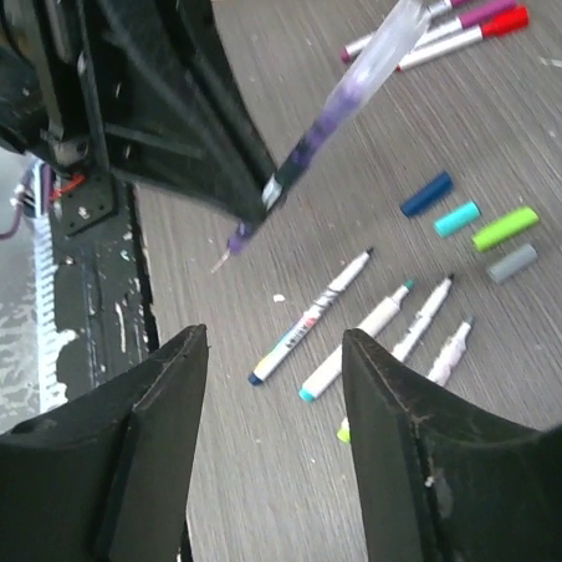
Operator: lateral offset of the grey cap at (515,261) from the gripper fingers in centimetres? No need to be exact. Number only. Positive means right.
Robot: 15
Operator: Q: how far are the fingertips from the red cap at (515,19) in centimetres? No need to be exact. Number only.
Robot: 36
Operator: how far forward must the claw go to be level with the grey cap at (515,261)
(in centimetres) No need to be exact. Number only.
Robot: 13
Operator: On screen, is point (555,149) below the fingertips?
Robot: no
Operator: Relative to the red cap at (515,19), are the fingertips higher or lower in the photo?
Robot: lower
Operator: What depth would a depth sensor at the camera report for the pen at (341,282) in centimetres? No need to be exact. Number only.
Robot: 36
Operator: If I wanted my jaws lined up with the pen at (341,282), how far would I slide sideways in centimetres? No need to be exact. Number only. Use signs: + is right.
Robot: 5
